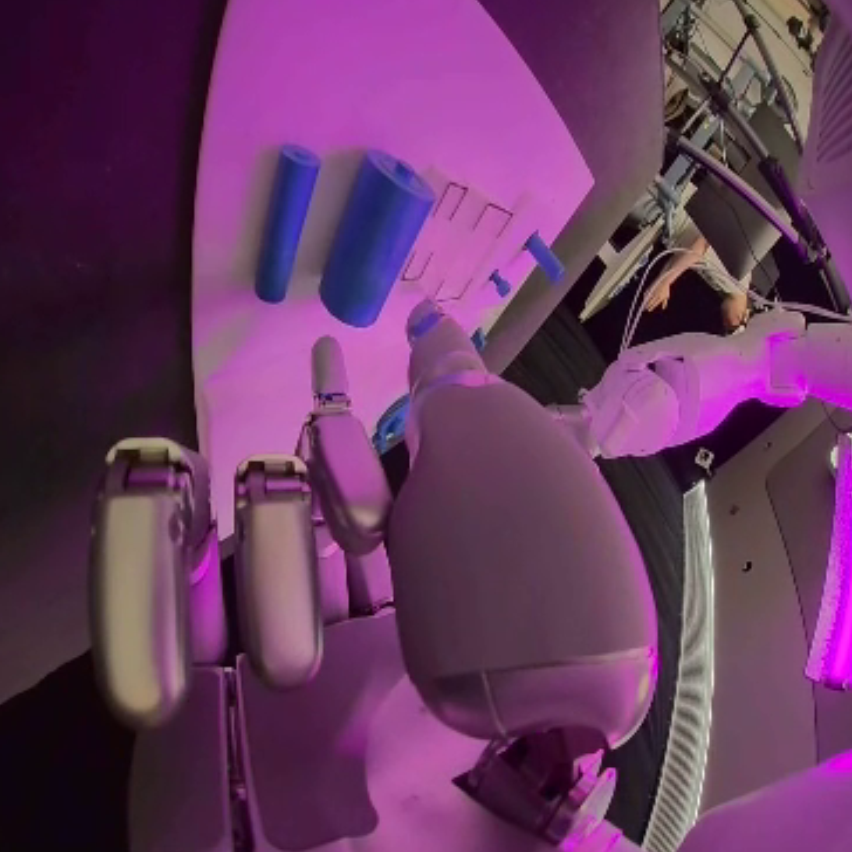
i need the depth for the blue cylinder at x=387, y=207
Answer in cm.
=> 11.2cm from the camera.
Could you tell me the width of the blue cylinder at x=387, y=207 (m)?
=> About 0.031m, judging by the image.
